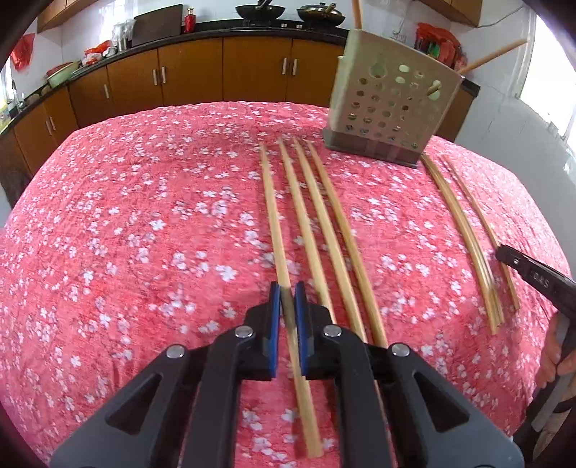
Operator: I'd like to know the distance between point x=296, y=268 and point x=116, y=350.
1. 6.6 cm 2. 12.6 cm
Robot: 2
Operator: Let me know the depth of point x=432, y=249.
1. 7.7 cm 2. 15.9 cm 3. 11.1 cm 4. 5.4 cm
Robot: 2
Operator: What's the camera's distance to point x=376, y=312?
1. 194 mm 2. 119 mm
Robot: 2
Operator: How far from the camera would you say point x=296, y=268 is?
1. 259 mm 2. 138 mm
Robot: 2
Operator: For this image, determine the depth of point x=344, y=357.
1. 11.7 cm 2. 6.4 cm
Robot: 2
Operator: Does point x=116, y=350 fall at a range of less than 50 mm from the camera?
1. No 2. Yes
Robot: 1
